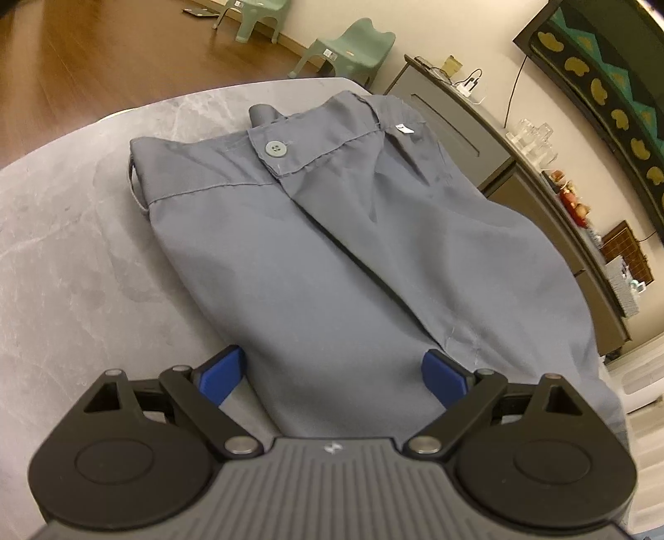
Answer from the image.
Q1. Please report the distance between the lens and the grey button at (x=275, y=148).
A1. 0.195 m.

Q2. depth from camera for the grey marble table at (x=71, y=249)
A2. 0.125 m.

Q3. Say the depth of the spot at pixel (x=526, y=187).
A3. 1.129 m.

